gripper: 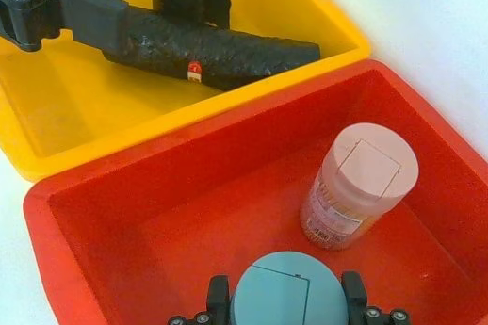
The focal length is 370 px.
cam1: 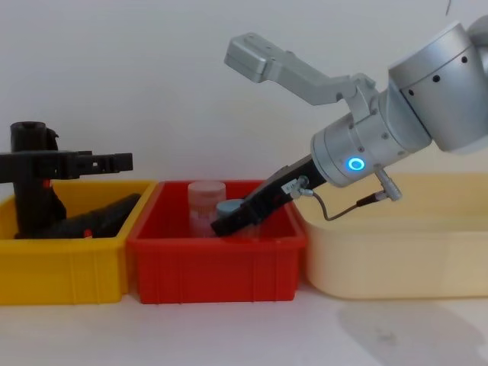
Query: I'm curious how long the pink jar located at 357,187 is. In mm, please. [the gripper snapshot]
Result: The estimated length of the pink jar located at 357,187 is 86 mm.
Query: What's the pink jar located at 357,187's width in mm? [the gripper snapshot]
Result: The width of the pink jar located at 357,187 is 45 mm.
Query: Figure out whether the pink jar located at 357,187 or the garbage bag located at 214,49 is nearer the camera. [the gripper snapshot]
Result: Checking the garbage bag located at 214,49 against the pink jar located at 357,187, the one with less depth is the pink jar.
